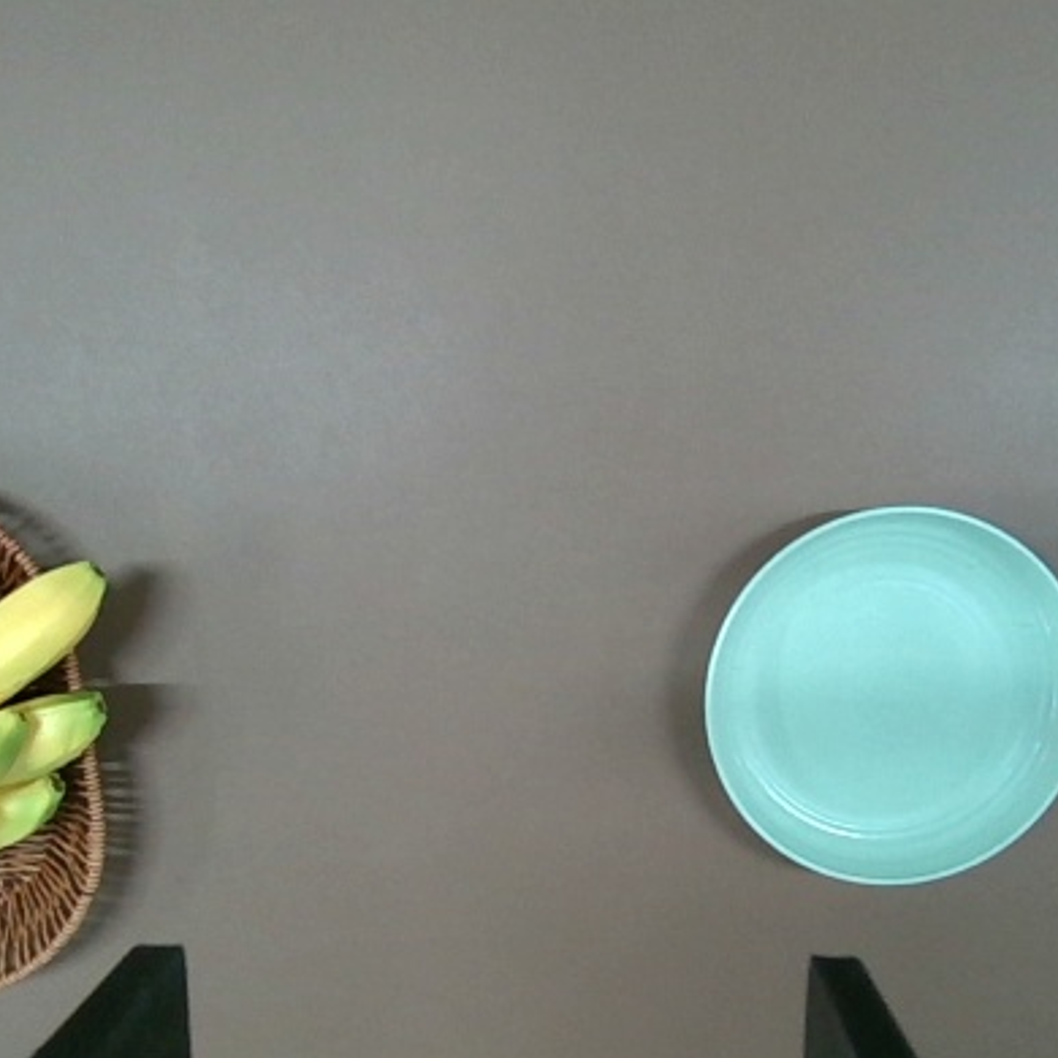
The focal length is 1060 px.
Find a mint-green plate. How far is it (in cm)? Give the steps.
Location: (902, 671)
Edges: (897, 508), (897, 883)
Apparent size = 883 - 508 = 375 px
Actual size: about 19.6 cm
Distance from the camera = focal length * actual size / apparent size = 1060 * 19.6 / 375 = 55.4 cm
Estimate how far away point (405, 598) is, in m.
0.55
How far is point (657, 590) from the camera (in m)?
0.55
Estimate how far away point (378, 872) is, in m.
0.57
